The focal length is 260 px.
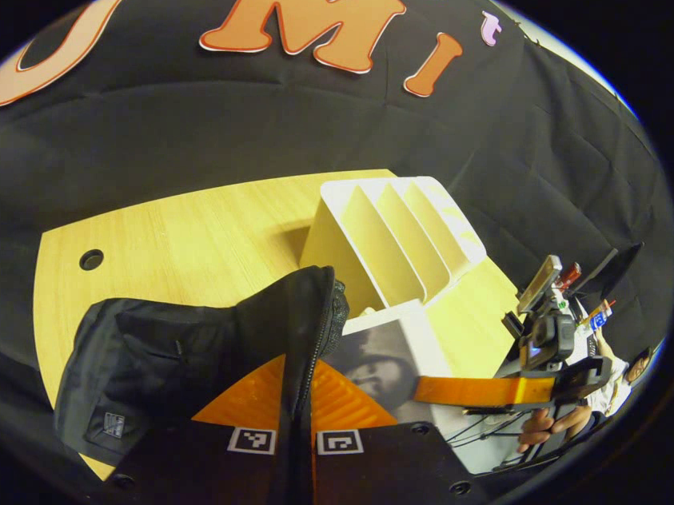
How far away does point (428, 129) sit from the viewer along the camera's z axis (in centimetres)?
82.1

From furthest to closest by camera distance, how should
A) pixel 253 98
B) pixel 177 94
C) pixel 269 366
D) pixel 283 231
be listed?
pixel 283 231 > pixel 253 98 > pixel 177 94 > pixel 269 366

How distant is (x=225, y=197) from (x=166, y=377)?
484 millimetres

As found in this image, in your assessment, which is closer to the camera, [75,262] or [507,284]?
[75,262]

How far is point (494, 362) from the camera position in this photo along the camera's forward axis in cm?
49.3

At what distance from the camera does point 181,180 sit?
1.616ft

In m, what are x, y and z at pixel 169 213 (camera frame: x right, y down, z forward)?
(-0.370, -0.105, 0.480)

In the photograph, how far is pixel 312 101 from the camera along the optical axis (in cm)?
49.2

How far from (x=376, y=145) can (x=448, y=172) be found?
0.62 m

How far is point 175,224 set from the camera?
1.531ft

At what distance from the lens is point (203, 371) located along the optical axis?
25.1 cm

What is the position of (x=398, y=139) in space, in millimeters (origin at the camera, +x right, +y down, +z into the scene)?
(229, -442, 795)

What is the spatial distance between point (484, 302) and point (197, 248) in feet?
2.42

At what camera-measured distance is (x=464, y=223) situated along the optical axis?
1.722 feet

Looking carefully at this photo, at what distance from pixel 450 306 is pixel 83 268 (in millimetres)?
815

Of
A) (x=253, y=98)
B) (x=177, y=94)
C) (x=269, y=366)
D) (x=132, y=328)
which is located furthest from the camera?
(x=253, y=98)

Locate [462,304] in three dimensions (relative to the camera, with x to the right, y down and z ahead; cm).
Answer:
(32.5, 14.4, 58.5)

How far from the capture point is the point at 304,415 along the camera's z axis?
79mm

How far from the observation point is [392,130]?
736mm

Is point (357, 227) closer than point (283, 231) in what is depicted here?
Yes

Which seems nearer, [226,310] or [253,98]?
[226,310]

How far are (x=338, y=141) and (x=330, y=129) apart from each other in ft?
0.21

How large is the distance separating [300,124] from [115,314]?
0.58 metres
